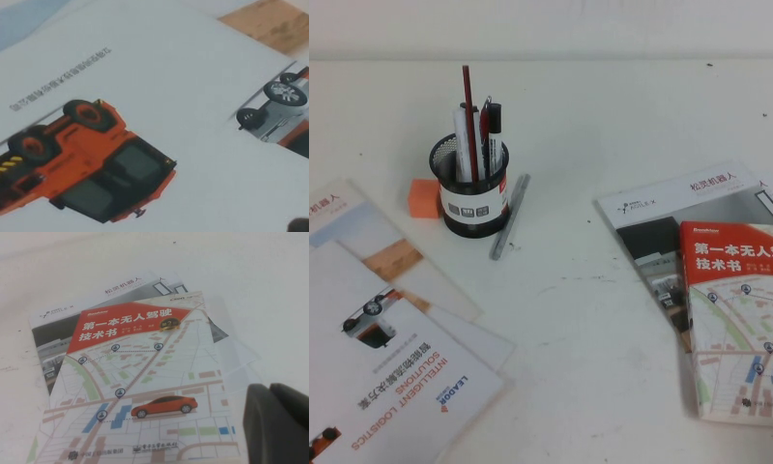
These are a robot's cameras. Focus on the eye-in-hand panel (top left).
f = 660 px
Input: Is the spot at pixel column 31, row 40 located more distant from the camera compared to the brochures at column 105, row 219? Write 1 for yes and 0 for no.
Output: 1
Input: distance from camera to the spot at pixel column 55, row 216 (cm)? A rough figure will do.
Output: About 27 cm.
Input: How far is the brochures at column 105, row 219 away from the spot at pixel column 304, row 113 (cm)? A rough figure will do.
Output: About 12 cm.
